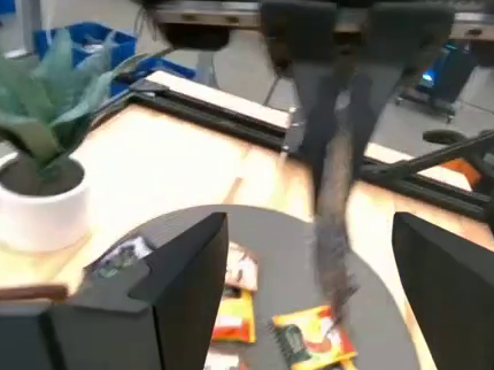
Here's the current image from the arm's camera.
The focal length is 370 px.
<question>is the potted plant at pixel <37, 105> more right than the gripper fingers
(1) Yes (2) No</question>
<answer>2</answer>
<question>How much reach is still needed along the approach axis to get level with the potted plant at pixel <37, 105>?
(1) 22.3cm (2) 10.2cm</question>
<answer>1</answer>
